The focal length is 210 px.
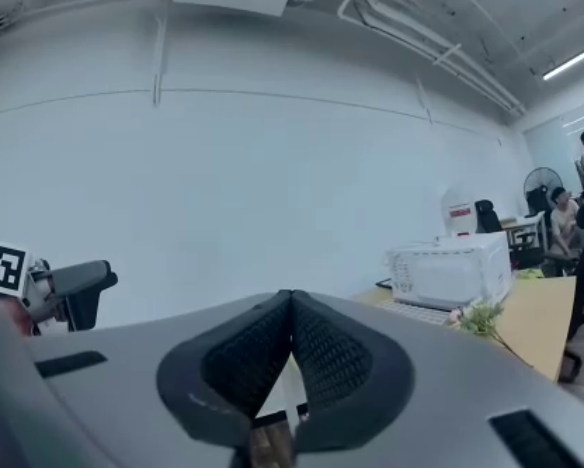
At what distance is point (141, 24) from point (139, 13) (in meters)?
0.165

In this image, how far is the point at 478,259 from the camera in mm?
583

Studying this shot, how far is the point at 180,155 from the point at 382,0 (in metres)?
1.983

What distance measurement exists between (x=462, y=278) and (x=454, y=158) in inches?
84.18

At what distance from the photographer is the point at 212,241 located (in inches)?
43.96

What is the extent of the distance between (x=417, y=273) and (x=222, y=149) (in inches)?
46.72

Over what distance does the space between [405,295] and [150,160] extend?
1.469 m

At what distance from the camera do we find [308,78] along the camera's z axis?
4.484 ft

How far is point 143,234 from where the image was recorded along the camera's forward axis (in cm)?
99.1

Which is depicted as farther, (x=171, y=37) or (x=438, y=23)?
(x=438, y=23)

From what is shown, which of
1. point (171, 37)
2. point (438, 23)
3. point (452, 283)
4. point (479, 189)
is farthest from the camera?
point (479, 189)

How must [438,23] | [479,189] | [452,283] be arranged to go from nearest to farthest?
[452,283]
[438,23]
[479,189]

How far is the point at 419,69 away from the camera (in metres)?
1.960

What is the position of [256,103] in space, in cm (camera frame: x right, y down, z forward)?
(-24.3, -85.7, 121.4)

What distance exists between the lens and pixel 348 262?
1400mm

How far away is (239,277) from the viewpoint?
1.160 meters

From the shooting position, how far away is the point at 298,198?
1.293m

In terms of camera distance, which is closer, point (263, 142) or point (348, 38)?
point (263, 142)

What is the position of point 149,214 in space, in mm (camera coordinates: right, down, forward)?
(-754, -76, 1000)

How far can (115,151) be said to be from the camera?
3.018ft

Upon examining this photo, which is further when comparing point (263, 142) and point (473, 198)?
point (473, 198)

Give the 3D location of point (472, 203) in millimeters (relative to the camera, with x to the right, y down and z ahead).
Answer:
(1641, -202, 1578)

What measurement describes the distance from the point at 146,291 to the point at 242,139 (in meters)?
1.011
